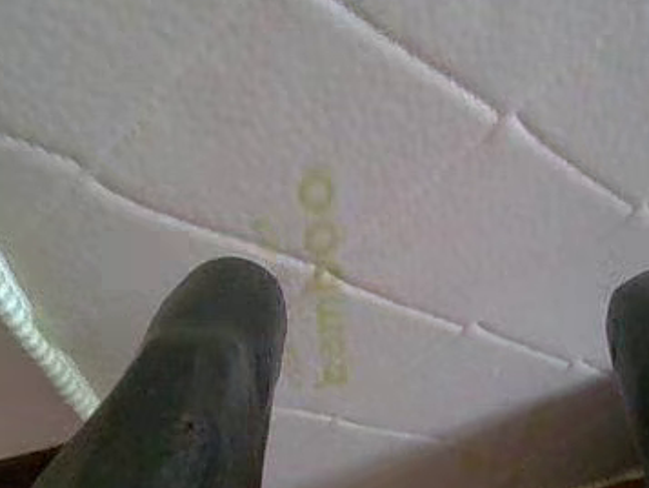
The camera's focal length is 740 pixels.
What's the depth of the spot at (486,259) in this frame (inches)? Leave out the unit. 12.3
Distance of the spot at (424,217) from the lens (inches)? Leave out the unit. 11.1
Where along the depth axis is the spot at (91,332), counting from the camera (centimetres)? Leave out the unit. 30.2
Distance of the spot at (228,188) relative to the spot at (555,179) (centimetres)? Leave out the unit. 12.3
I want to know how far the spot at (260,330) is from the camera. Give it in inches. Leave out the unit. 3.5
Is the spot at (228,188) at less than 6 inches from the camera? no
